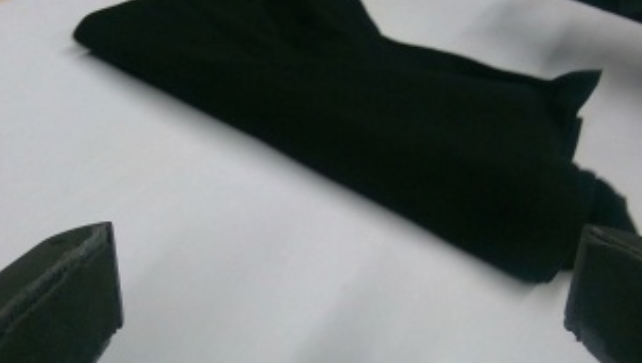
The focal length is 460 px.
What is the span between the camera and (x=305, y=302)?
204 mm

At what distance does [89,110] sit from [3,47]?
0.304ft

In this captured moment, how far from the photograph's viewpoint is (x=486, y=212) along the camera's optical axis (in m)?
0.243

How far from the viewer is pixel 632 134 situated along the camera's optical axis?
13.63 inches

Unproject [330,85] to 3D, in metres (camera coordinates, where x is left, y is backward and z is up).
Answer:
(-0.006, -0.315, 0.065)

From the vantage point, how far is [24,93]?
271mm

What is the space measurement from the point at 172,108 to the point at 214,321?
14.6cm

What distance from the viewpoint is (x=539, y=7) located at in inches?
18.90

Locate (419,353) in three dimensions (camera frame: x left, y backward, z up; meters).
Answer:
(-0.042, -0.195, -0.074)

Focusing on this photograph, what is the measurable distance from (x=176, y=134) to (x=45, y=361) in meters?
0.215

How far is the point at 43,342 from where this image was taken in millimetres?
62

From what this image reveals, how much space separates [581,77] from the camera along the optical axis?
0.338 m

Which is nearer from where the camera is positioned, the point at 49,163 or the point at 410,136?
the point at 49,163

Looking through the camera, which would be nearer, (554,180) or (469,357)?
(469,357)

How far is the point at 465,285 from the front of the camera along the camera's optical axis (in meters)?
0.224

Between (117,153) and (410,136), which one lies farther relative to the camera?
(410,136)

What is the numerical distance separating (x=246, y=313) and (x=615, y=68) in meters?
0.394

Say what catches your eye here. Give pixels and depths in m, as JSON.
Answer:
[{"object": "cloth", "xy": [362, 115], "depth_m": 0.298}]
